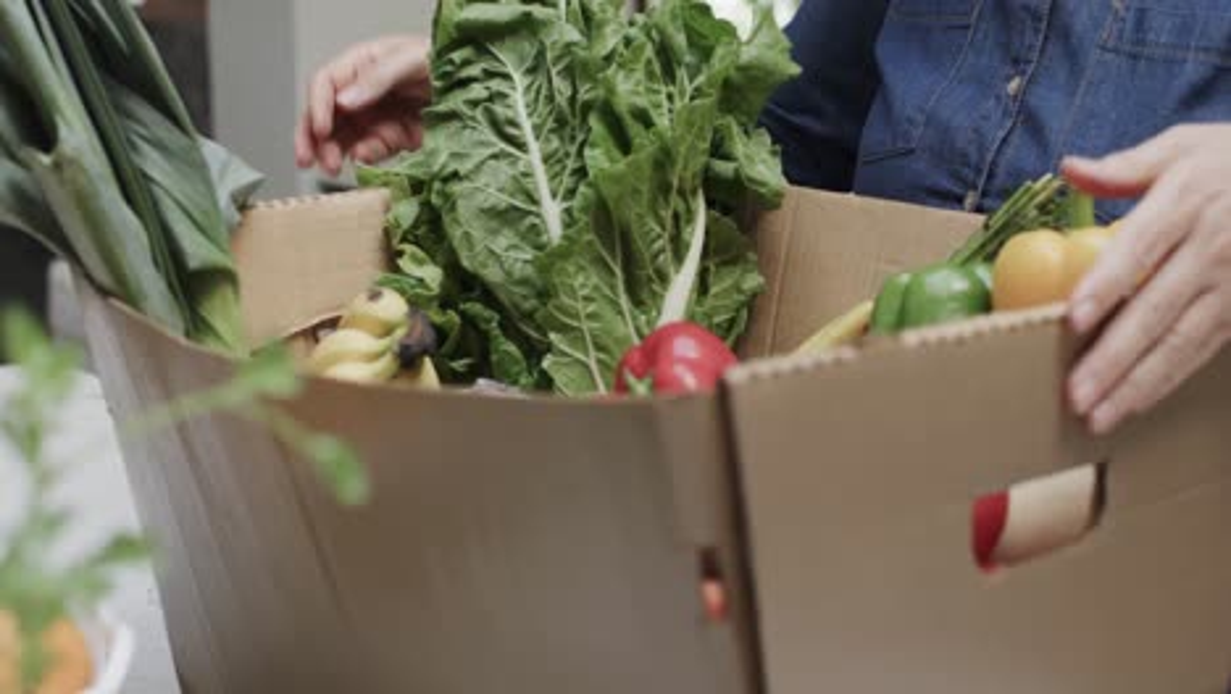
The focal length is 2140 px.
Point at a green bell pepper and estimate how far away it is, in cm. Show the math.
Position in the image: (932, 298)
Opposite edges: (874, 311), (990, 282)
Size in the image = √((990 - 874)² + (311 - 282)²) = 120 px
Real size ≈ 7.5 cm
Depth = focal length · real size / size in the image = 2140 · 7.5 / 120 = 133.8 cm
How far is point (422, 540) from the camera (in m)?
1.061
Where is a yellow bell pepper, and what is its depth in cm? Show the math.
Position in the image: (1045, 266)
Opposite edges: (992, 293), (1113, 230)
Size in the image = √((1113 - 992)² + (293 - 230)²) = 136 px
Real size ≈ 8.2 cm
Depth = focal length · real size / size in the image = 2140 · 8.2 / 136 = 129.0 cm
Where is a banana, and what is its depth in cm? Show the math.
Position in the image: (380, 343)
Opposite edges: (314, 348), (435, 343)
Size in the image = √((435 - 314)² + (348 - 343)²) = 121 px
Real size ≈ 8.0 cm
Depth = focal length · real size / size in the image = 2140 · 8.0 / 121 = 141.5 cm
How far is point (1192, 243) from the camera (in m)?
1.185
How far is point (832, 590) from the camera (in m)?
1.058
